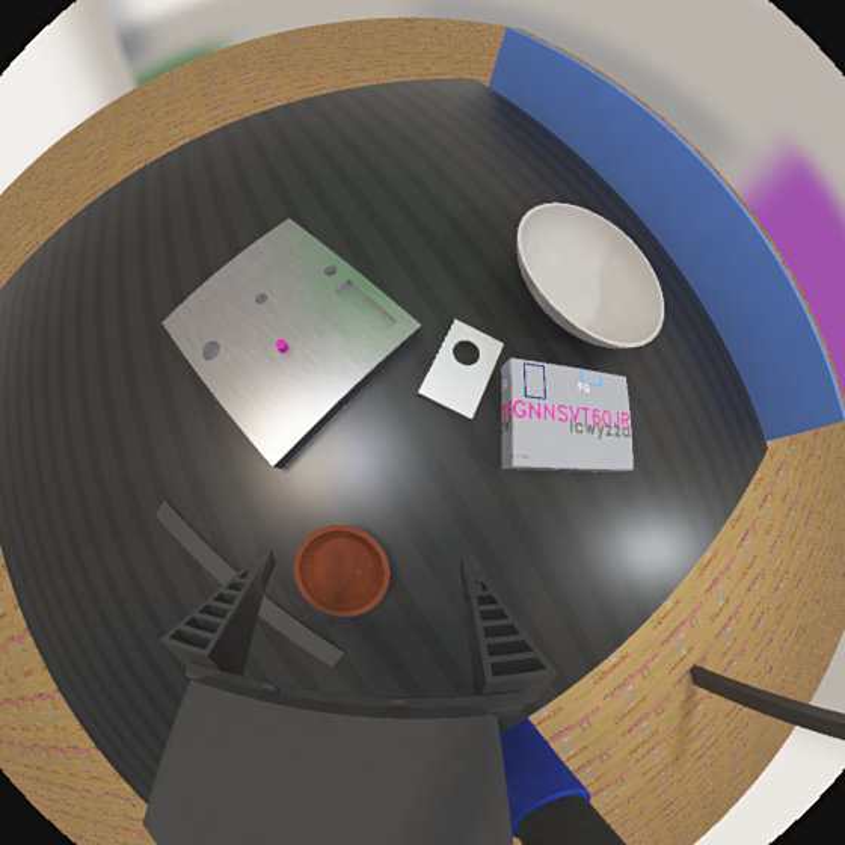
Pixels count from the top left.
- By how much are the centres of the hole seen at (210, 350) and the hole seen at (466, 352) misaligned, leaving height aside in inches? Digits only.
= 7.3
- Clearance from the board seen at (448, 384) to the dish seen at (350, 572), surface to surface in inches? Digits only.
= 3.9
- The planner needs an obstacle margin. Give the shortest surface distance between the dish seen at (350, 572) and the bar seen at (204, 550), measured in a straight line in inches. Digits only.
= 1.0
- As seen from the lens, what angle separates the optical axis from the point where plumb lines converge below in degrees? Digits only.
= 14
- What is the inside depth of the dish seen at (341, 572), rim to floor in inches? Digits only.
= 0.6
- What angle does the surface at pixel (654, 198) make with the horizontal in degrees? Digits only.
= 90
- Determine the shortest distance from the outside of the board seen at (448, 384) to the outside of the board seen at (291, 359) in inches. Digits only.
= 0.7
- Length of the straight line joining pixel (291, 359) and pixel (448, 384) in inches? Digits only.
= 4.3
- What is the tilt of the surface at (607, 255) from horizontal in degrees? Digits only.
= 47
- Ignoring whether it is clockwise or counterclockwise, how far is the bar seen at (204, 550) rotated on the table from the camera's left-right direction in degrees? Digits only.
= 36
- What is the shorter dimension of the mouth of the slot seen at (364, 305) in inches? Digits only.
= 0.6
